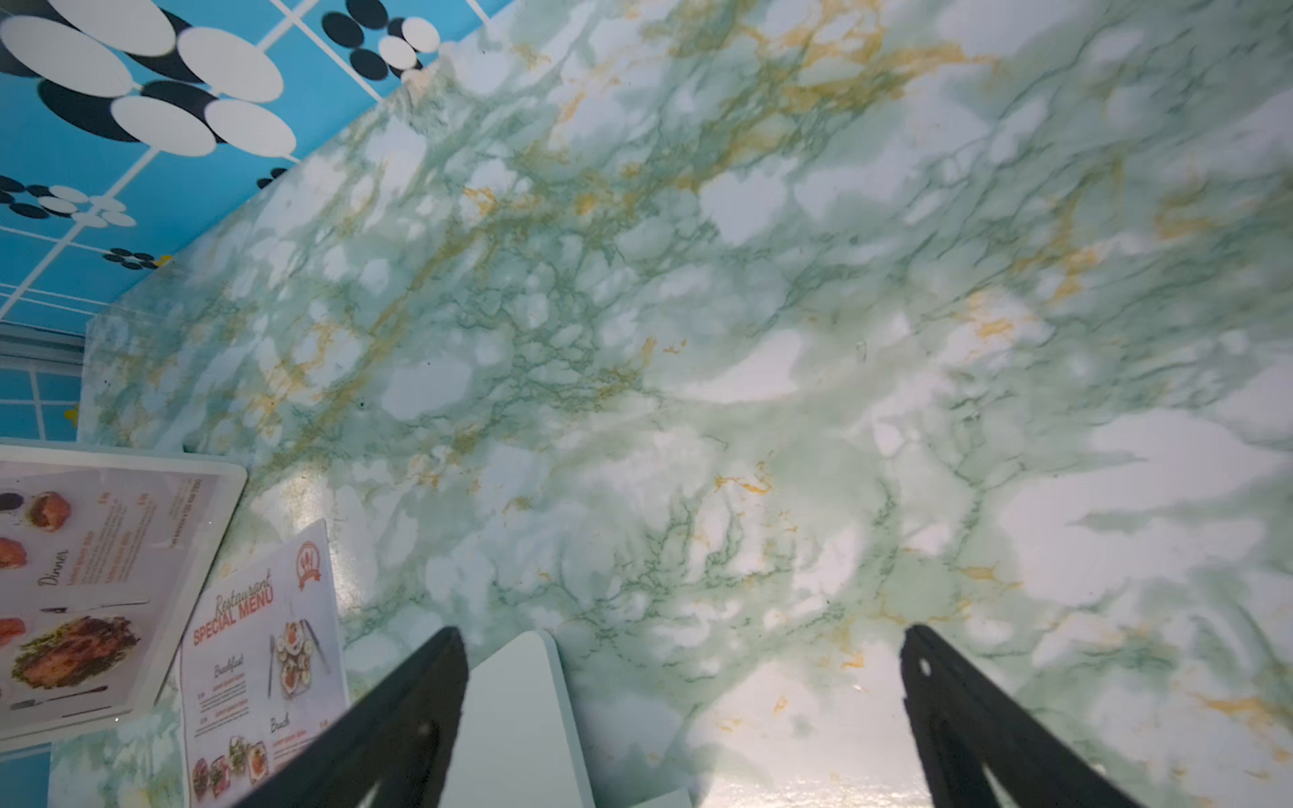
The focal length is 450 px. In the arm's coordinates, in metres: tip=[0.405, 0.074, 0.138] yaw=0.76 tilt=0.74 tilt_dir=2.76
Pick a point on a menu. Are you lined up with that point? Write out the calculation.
Menu: at (262, 675)
Going straight down, the gripper lands at: (770, 564)
Offset right in the picture ≈ -0.371 m
Offset up in the picture ≈ -0.094 m
Picture right, in the arm's axes = (cos(yaw), sin(yaw)) = (cos(0.76), sin(0.76)) = (0.725, 0.689)
Picture up, in the arm's axes = (-sin(yaw), cos(yaw)) = (-0.689, 0.725)
Move = offset right × picture right + offset up × picture up = -0.371 × (0.725, 0.689) + (-0.094) × (-0.689, 0.725) = (-0.204, -0.324) m
New position = tip + move = (0.405, 0.074) + (-0.204, -0.324) = (0.201, -0.250) m
Distance to move = √((-0.204)² + (-0.324)²) = 0.383 m
Lined up (within 0.02 m)? 0.383 ≥ 0.02, so no
